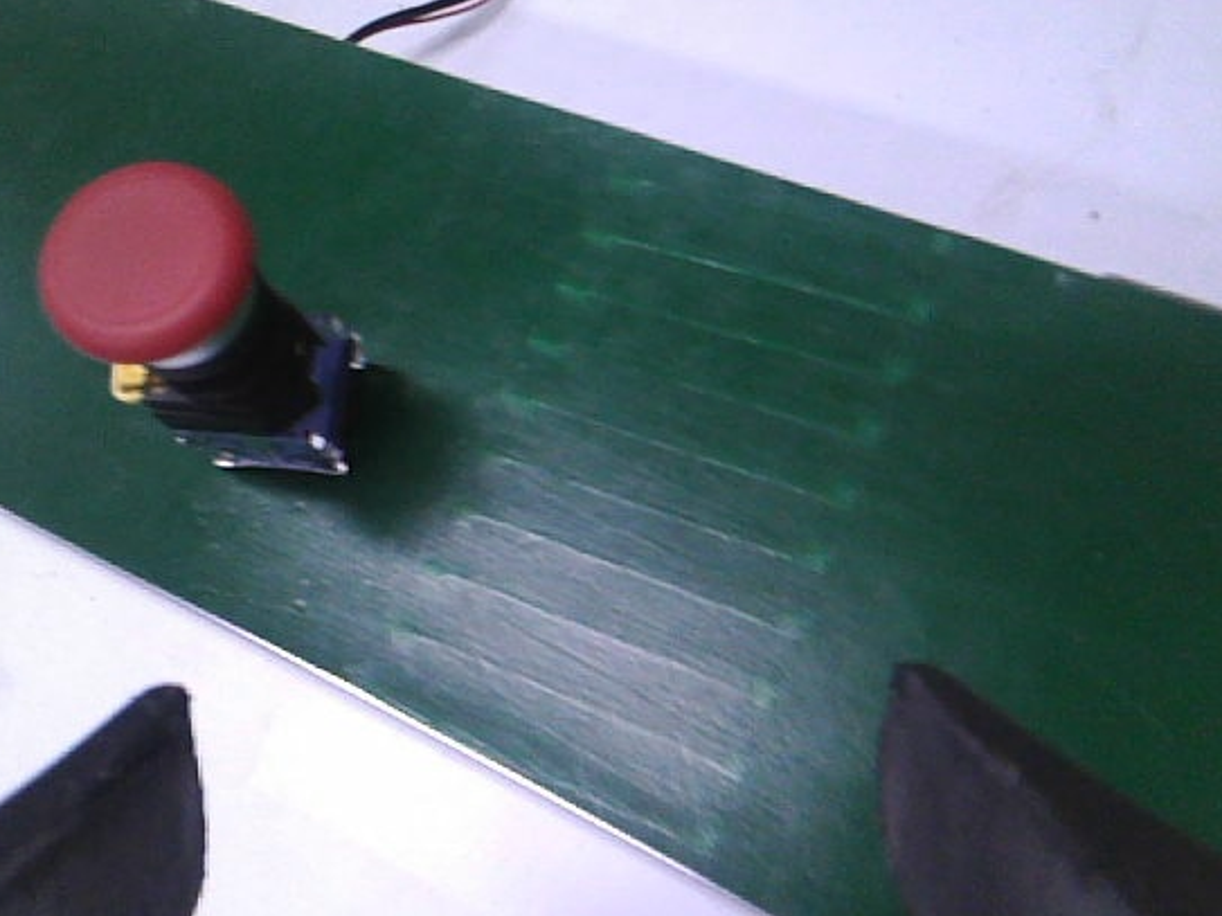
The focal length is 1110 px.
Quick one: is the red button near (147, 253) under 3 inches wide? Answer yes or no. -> Yes.
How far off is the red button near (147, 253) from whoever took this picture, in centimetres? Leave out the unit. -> 18.5
